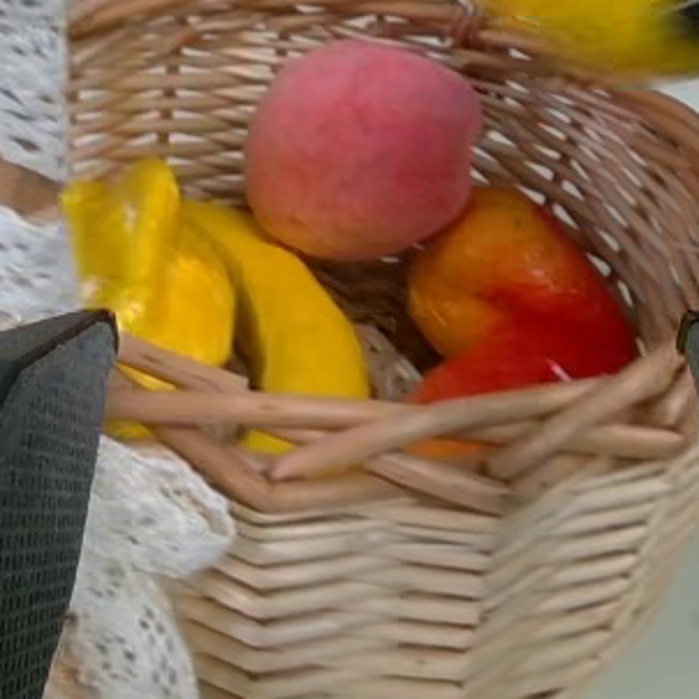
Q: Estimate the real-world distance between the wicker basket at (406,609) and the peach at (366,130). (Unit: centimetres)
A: About 13.5 centimetres
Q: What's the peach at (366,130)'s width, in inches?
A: About 2.5 inches
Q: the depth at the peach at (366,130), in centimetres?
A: About 24.5 centimetres
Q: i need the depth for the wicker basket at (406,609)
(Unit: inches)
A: About 5.8 inches
